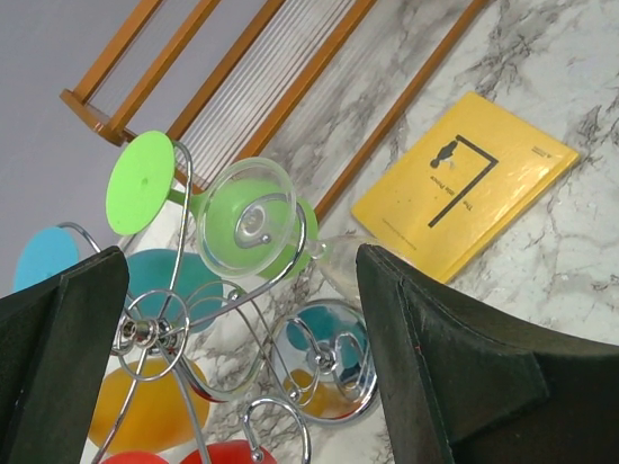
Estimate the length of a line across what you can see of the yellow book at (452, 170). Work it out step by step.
Real span ≈ 14.8 cm
Opposite edges: (420, 139), (507, 225)
Span in pixels = √((507 - 420)² + (225 - 139)²) = 122 px
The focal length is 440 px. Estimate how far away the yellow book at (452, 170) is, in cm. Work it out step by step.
Distance from the camera = focal length · real span / span in pixels = 440 · 14.8 / 122 = 53.4 cm
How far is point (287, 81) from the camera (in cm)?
72.1
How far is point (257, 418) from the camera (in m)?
0.554
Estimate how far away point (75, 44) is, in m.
0.599
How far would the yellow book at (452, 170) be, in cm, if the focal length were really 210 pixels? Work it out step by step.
Distance from the camera = focal length · real span / span in pixels = 210 · 14.8 / 122 = 25.5 cm
